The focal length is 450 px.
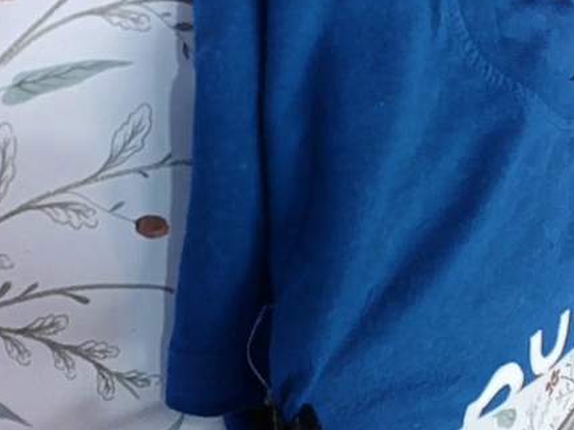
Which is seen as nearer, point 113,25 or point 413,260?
point 113,25

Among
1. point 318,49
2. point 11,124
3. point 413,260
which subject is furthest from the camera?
point 413,260

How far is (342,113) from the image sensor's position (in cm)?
10.8

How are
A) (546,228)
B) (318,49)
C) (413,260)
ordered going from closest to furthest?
1. (318,49)
2. (413,260)
3. (546,228)

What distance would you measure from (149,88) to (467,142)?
0.325ft

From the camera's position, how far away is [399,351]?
132 mm

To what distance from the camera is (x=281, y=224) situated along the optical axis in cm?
11.1

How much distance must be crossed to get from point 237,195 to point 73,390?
6.2cm

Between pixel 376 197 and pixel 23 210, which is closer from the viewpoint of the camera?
pixel 23 210

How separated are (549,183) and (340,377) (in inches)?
4.51

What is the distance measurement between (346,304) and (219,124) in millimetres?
55

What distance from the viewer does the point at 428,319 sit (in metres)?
0.135

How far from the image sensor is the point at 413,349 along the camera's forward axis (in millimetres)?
135

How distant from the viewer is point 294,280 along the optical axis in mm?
110

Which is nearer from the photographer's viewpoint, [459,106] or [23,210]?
[23,210]

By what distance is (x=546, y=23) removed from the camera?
5.99 inches

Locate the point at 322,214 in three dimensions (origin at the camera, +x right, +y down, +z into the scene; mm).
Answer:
(9, 0, 110)

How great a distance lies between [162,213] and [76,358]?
0.134 ft

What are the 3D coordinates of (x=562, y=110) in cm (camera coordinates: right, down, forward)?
(11.5, -4.2, 16.2)

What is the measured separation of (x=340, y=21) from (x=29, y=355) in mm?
111

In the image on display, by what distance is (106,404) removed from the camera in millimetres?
100

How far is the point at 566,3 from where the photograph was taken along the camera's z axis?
0.524ft

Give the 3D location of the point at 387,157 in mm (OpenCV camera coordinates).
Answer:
(25, -15, 112)
